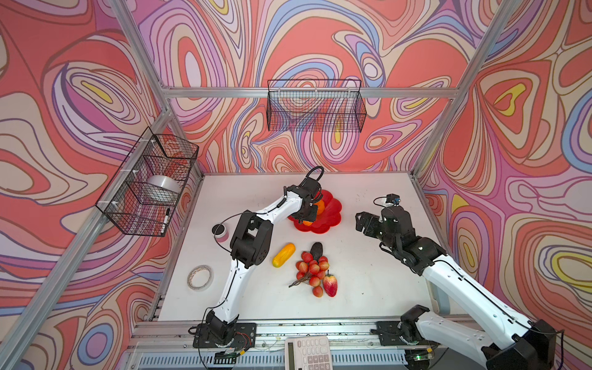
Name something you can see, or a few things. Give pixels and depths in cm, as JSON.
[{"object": "dark fake avocado", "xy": [316, 250], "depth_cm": 90.6}, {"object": "red fake strawberry", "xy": [330, 282], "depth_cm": 81.7}, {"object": "red fake grape bunch", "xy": [310, 270], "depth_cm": 81.1}, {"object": "silver tape roll in basket", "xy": [159, 188], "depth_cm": 71.2}, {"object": "aluminium frame rail", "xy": [118, 182], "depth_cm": 68.7}, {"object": "white calculator", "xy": [299, 351], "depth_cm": 69.7}]
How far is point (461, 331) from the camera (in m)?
0.534
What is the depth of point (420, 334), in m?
0.636
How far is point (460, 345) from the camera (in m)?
0.517
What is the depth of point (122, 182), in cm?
68.3
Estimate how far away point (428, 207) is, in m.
1.150
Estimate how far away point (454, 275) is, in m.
0.483
